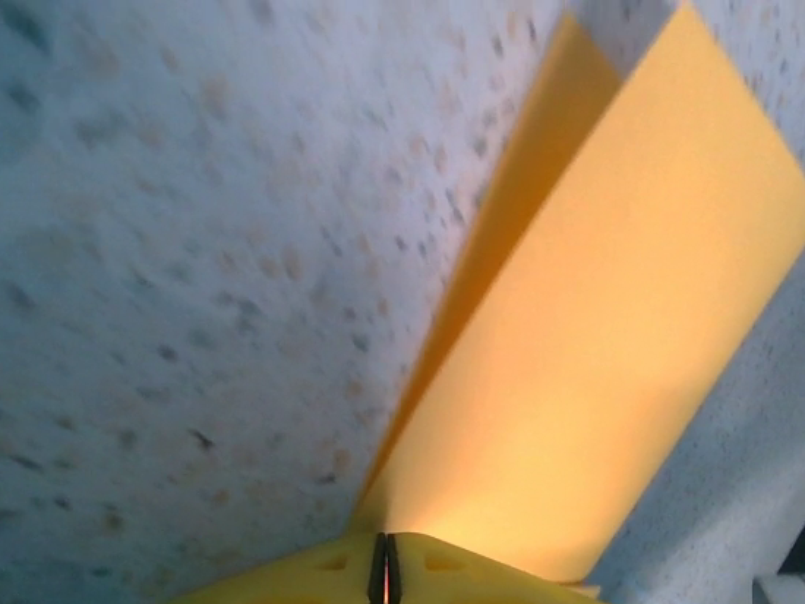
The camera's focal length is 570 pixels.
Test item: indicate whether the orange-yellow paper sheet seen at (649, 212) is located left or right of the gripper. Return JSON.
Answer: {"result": "right"}
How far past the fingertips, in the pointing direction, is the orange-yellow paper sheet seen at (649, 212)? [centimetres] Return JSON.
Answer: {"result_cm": 4.0}
